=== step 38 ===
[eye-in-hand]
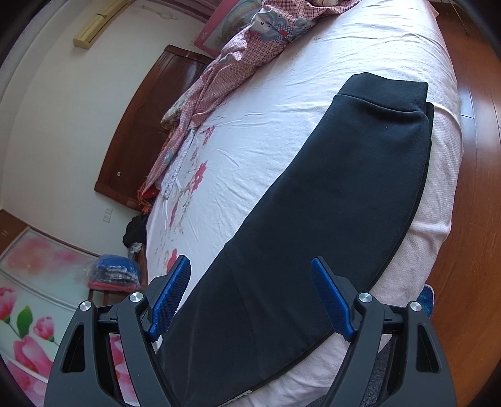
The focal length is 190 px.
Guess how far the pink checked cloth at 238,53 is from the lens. 51.7cm.
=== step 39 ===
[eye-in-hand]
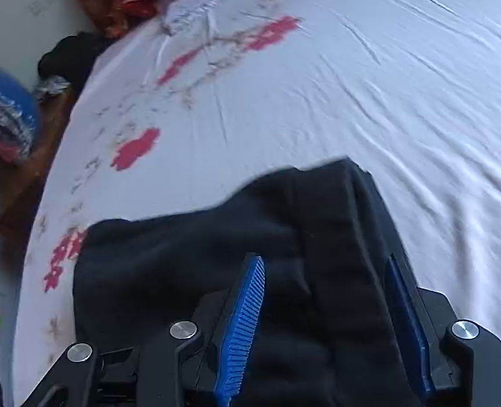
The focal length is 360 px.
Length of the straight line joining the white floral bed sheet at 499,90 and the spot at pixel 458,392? 30.9cm.
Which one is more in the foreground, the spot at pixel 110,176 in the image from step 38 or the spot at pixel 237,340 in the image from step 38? The spot at pixel 237,340 in the image from step 38.
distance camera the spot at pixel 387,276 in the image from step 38 13.6cm.
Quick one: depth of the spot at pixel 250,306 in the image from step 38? 22.1cm.
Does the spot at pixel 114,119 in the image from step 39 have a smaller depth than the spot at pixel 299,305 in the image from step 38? No.
